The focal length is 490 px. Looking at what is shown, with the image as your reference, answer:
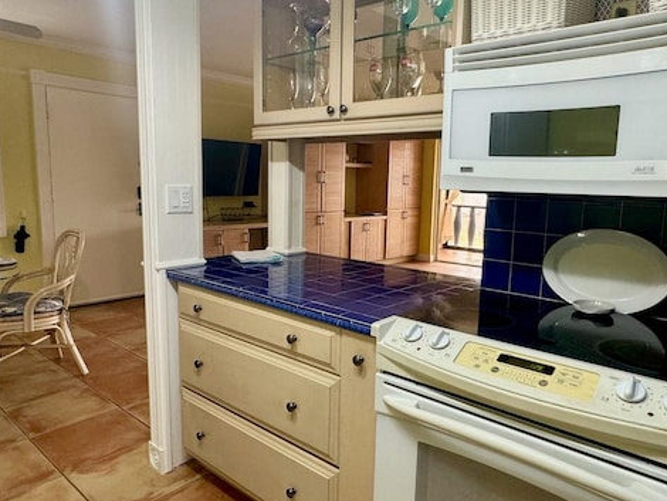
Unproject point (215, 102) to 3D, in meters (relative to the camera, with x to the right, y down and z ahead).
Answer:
(-1.23, -1.55, 5.14)

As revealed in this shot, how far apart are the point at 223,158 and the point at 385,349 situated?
4.17 meters

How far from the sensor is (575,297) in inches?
55.7

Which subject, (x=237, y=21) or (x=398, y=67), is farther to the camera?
(x=237, y=21)

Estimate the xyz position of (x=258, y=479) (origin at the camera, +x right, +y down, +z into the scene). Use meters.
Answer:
(-0.26, 0.79, 1.70)

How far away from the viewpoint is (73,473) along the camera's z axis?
2067 millimetres

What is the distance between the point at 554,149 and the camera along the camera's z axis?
1.12 metres

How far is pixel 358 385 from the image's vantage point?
4.44 ft

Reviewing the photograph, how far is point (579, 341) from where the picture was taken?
1084mm

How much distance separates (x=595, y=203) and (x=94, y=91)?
4.26m

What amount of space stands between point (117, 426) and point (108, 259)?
249cm

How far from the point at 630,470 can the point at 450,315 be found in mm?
541

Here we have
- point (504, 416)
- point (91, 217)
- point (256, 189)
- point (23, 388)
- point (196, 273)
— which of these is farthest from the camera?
point (256, 189)

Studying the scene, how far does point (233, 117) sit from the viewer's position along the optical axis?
17.5 ft

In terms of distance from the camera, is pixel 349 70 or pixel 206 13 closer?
pixel 349 70

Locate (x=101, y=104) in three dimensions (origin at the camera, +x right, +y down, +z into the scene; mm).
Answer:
(-2048, -1295, 4376)

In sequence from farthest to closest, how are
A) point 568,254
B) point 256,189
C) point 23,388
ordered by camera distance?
point 256,189
point 23,388
point 568,254

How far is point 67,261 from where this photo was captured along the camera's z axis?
10.6 ft

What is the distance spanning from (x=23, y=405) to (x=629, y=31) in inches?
123

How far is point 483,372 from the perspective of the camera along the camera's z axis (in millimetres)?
1027

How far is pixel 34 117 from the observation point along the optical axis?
13.2 feet

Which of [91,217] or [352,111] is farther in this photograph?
[91,217]

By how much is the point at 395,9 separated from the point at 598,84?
0.88 metres
